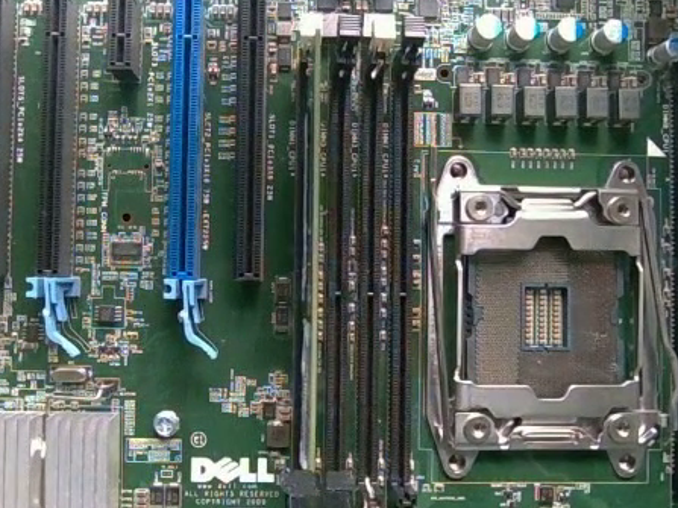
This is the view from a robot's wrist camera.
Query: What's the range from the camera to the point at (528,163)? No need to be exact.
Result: Approx. 204 mm.
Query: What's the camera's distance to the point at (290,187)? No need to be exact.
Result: Approx. 196 mm.
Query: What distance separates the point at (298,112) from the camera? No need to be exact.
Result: Approx. 196 mm.
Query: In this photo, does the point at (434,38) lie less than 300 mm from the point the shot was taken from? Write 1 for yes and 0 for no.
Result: 1
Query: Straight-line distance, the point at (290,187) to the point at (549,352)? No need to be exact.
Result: Approx. 100 mm.
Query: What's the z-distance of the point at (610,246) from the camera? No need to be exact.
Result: Approx. 198 mm.
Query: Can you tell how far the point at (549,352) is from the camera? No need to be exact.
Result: Approx. 199 mm.
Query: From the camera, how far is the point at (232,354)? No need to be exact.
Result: Approx. 191 mm.
